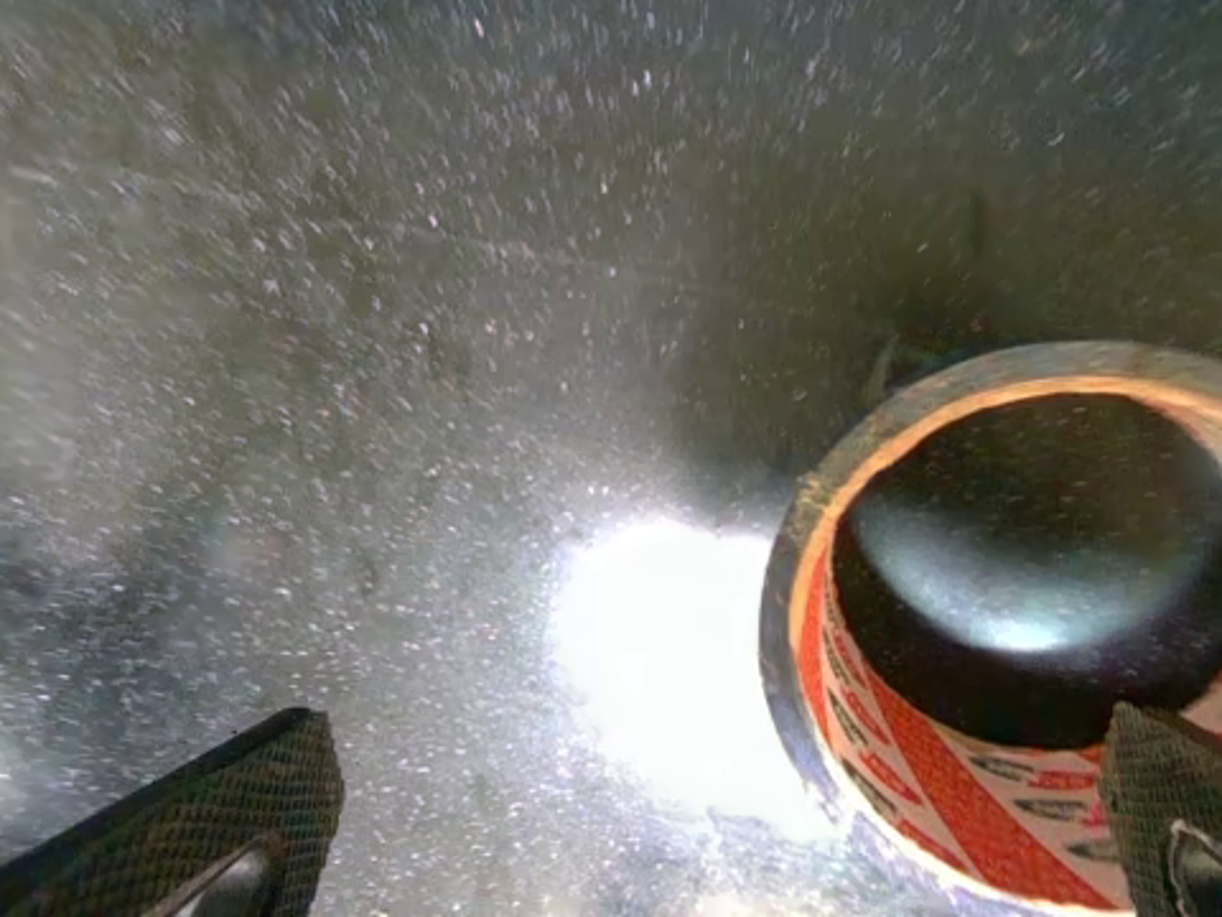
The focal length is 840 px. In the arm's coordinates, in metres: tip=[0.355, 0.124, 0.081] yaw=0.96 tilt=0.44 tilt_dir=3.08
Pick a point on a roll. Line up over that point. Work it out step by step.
Roll: at (930, 727)
Spot straight below the gripper: (767, 648)
Error right in the picture ~ 0.026 m
Error up in the picture ~ -0.027 m
Picture right, in the arm's axes = (cos(yaw), sin(yaw)) = (cos(0.96), sin(0.96)) = (0.574, 0.819)
Picture up, in the arm's axes = (-sin(yaw), cos(yaw)) = (-0.819, 0.574)
Move = error right * picture right + error up * picture up = 0.026 * (0.574, 0.819) + (-0.027) * (-0.819, 0.574) = (0.037, 0.006) m
Target = tip + move = (0.355, 0.124) + (0.037, 0.006) = (0.392, 0.130) m
Distance to move = sqrt(0.037**2 + 0.006**2) = 0.037 m
Lined up before moving (within 0.02 m)? 0.037 >= 0.02, so no
